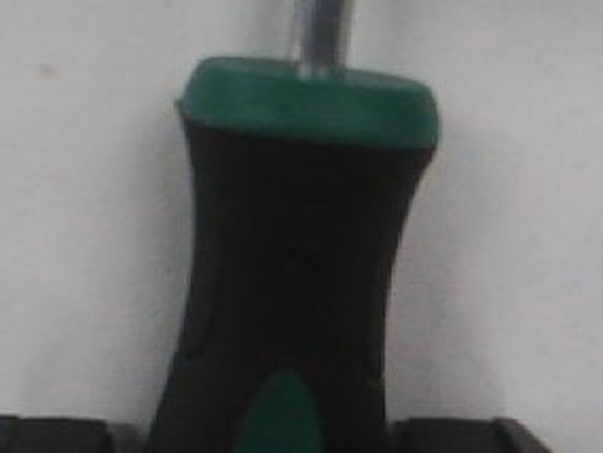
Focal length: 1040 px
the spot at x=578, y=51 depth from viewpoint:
12 cm
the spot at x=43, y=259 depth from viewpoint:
13 cm
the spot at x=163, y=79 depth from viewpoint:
12 cm
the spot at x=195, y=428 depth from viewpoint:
12 cm
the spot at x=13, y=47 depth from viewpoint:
12 cm
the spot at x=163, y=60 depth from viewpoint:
12 cm
